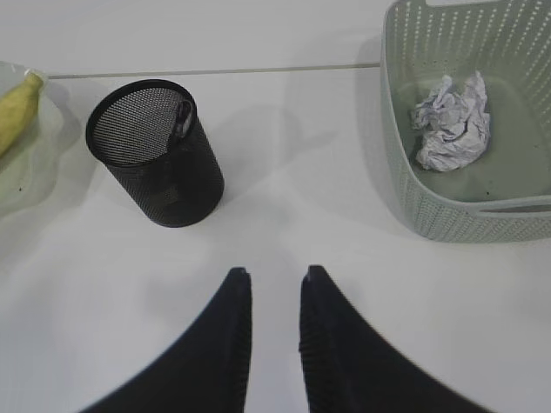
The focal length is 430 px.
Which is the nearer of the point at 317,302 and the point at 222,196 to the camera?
the point at 317,302

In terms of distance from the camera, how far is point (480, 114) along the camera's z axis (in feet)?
1.17

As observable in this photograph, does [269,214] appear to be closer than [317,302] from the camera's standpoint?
No

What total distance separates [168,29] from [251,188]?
10.18 inches

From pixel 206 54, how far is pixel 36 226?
0.840 feet

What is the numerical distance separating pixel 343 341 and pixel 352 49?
0.43 meters

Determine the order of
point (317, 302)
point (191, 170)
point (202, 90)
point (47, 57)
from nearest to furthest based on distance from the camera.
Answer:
point (317, 302) < point (191, 170) < point (202, 90) < point (47, 57)

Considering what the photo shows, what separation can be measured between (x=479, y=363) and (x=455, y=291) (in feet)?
0.17

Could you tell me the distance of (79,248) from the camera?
0.39m

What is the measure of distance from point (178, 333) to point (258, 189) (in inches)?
5.49

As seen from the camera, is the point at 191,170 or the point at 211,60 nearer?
the point at 191,170

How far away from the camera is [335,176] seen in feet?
1.27

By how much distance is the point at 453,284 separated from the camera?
328 mm

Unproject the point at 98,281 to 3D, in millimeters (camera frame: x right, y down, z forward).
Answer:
(-150, 64, 370)

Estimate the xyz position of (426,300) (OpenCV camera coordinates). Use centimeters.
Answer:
(11.4, 7.0, 32.5)

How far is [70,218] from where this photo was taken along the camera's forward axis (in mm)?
404

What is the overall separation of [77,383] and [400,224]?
0.28 meters

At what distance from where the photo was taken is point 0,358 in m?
0.35

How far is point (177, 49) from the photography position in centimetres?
50.0

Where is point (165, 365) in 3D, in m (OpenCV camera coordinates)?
(-0.018, 0.027, 0.074)

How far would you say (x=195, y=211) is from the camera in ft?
1.21

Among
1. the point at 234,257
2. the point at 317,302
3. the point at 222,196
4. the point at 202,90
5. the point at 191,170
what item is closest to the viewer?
the point at 317,302

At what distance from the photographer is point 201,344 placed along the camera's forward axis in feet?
0.26
